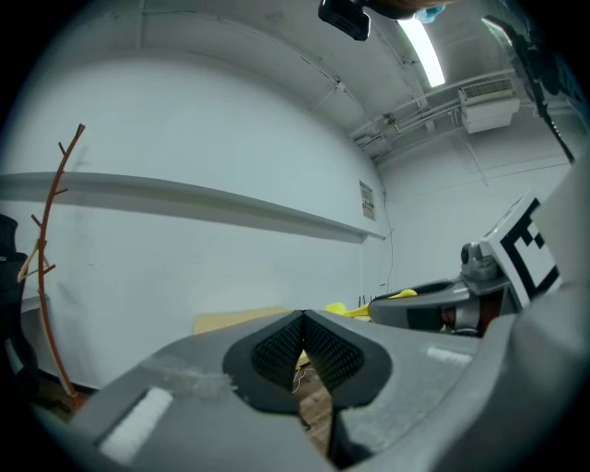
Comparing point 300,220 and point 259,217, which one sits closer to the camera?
point 259,217

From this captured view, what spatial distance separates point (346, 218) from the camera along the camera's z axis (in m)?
1.412

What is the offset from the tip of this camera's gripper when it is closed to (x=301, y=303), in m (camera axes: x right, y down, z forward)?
(0.039, 0.510, 1.031)

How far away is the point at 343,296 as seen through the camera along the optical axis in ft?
4.871

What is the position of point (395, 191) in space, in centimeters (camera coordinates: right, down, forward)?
(170.5, -82.2, 206.0)

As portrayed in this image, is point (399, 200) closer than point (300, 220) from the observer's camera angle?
No

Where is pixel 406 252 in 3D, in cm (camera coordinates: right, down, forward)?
(171.2, 21.1, 185.4)

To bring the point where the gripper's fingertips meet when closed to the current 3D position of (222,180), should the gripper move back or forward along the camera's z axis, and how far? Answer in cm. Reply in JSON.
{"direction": "forward", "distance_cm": 62.5}

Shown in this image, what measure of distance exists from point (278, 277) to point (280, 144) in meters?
1.090

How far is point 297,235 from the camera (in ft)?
3.941

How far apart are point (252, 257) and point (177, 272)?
1.584 ft

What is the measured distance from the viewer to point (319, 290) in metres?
1.279

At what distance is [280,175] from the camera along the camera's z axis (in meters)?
0.986

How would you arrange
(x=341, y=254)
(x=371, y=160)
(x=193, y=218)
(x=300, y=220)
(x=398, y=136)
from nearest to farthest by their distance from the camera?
(x=193, y=218) < (x=300, y=220) < (x=341, y=254) < (x=398, y=136) < (x=371, y=160)

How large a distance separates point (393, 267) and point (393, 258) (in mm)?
150

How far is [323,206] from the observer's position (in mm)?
1215

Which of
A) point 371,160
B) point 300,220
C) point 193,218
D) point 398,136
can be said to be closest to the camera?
point 193,218

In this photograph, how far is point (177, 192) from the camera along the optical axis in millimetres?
681

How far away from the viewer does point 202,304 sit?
0.710 metres

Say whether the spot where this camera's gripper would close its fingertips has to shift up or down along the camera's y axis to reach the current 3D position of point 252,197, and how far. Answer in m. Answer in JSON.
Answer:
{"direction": "up", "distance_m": 0.311}

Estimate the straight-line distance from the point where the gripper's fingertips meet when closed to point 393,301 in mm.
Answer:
99

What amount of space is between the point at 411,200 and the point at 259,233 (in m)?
2.351

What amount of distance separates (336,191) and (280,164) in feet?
2.136

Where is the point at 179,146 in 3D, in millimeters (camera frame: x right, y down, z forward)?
(-687, -544, 585)

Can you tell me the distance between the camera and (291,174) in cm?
105.1

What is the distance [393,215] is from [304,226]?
1.776 metres
